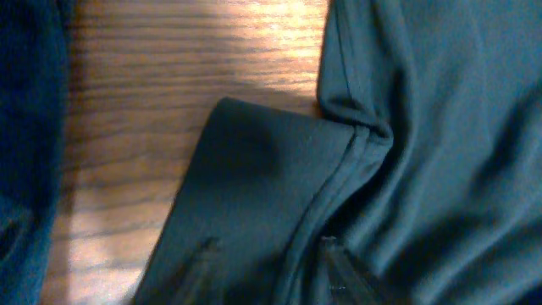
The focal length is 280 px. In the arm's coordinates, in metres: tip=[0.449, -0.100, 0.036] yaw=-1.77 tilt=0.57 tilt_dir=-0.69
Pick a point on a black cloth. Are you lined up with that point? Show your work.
Black cloth: at (409, 179)
Where the gripper would land: (247, 225)
Error right in the image ≈ 0.095 m
Error up in the image ≈ 0.022 m
Image right, in the arm's axes = (cos(yaw), sin(yaw)) = (cos(-1.77), sin(-1.77)) = (-0.198, -0.980)
Image up, in the arm's axes = (-sin(yaw), cos(yaw)) = (0.980, -0.198)
Move = error right × image right + error up × image up = 0.095 × (-0.198, -0.980) + 0.022 × (0.980, -0.198) = (0.003, -0.097) m
Goal = tip + move = (0.449, -0.100) + (0.003, -0.097) = (0.452, -0.197) m
Distance to move = √(0.003² + (-0.097)²) = 0.097 m
Lined up (within 0.02 m)? 0.097 ≥ 0.02, so no
